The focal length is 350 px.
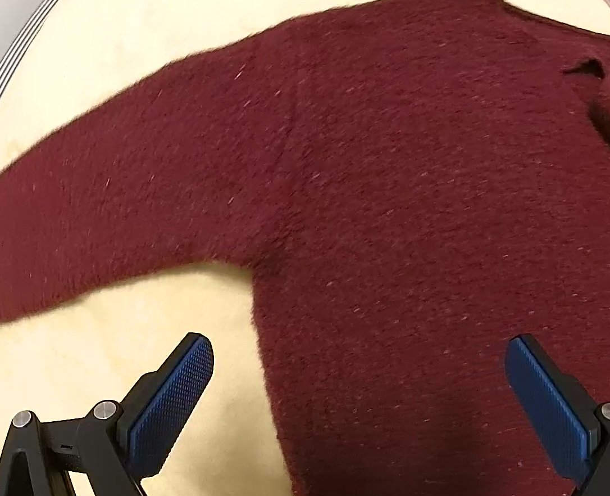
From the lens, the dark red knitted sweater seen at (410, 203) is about 17 centimeters away.
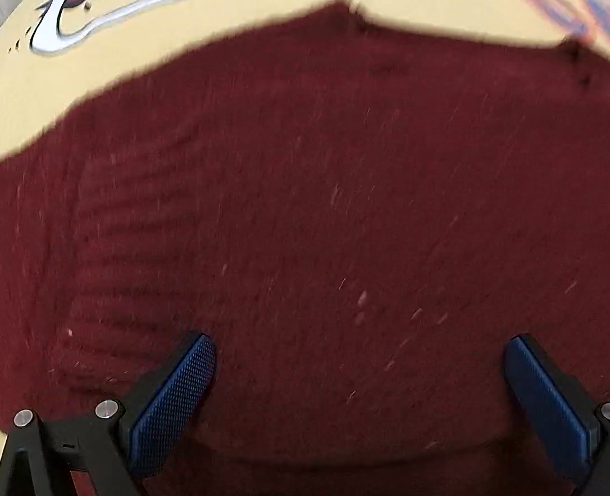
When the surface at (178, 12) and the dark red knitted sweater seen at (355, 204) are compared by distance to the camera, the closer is the dark red knitted sweater seen at (355, 204).
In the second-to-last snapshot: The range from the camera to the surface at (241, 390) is 17 centimeters.
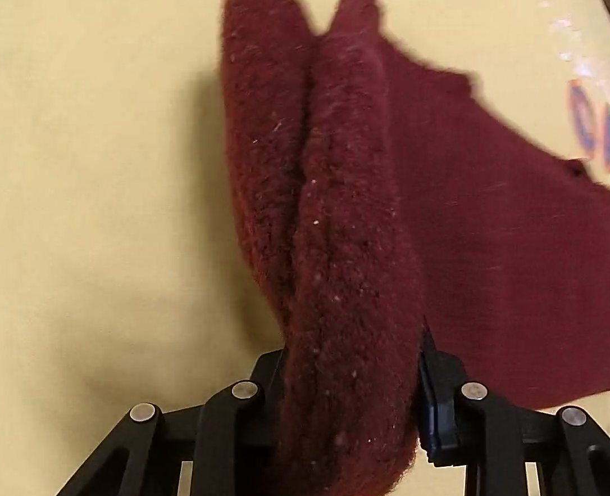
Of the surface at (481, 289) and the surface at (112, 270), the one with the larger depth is the surface at (481, 289).
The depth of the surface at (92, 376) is 16 centimeters.
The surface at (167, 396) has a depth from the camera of 17 centimeters.
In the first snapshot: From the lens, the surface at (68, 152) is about 22 centimeters away.
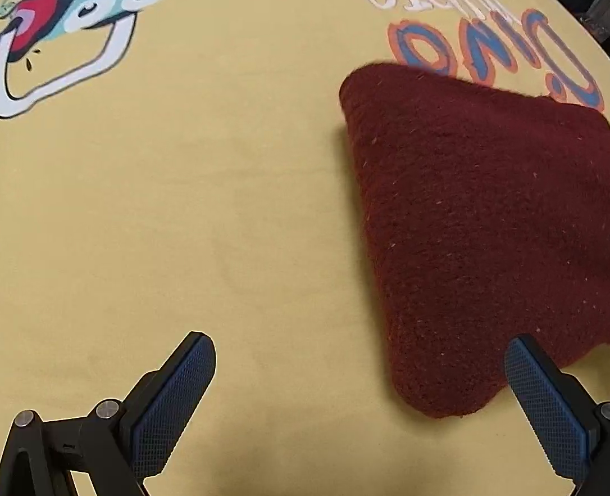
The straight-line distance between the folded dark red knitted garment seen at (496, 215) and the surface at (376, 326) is 10 centimeters.
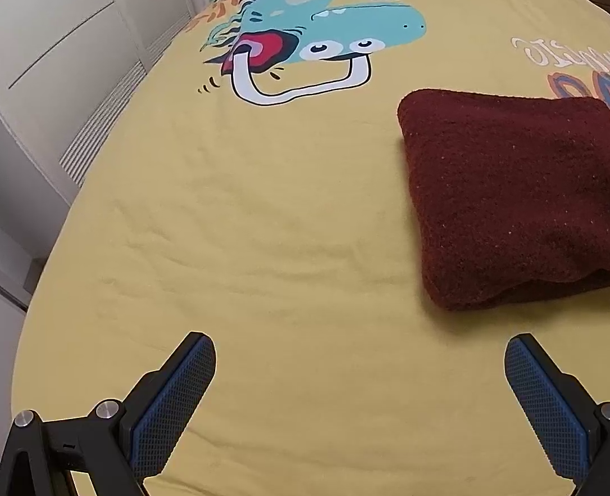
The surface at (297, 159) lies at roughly 42 centimeters from the camera.
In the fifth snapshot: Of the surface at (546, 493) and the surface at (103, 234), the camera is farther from the surface at (103, 234).
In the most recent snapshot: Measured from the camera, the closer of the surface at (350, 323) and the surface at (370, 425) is the surface at (370, 425).
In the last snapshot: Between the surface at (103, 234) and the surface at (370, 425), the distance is 43 centimeters.
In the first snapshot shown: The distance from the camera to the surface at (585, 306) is 14 centimeters.
